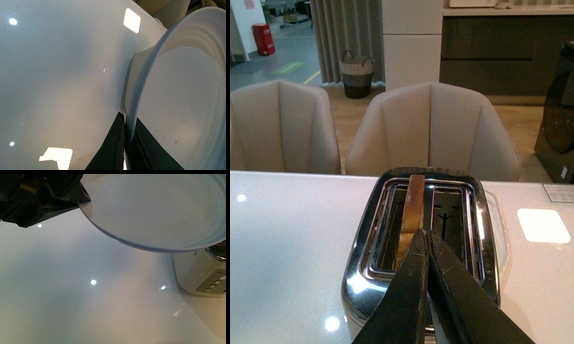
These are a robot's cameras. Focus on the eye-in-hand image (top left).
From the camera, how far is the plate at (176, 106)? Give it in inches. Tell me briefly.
5.6 in.
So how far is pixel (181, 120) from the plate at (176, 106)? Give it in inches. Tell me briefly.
Roughly 0.8 in in a straight line.
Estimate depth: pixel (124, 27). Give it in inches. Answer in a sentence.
Pixel (124, 27) sits about 21.5 in away.
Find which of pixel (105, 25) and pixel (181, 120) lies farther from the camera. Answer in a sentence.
Pixel (105, 25) is farther.
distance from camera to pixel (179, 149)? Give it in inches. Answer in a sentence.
I'd say 6.1 in.
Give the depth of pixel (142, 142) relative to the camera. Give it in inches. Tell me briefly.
Roughly 2.8 in.
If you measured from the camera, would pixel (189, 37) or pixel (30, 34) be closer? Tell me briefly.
Pixel (189, 37), I think.
